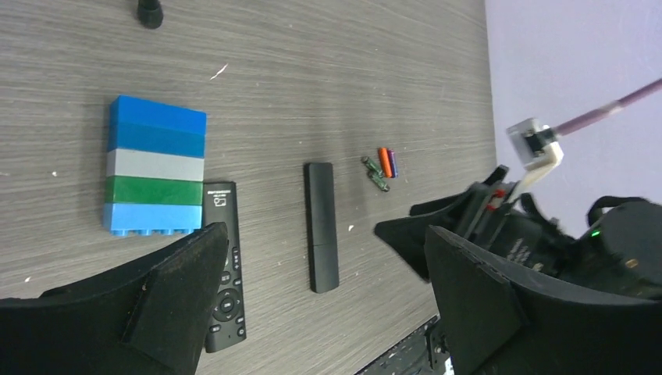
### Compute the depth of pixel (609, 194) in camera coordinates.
67.4 cm

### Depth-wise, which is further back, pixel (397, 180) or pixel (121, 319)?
pixel (397, 180)

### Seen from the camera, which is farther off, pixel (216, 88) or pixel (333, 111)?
pixel (333, 111)

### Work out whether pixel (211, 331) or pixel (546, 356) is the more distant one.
pixel (211, 331)

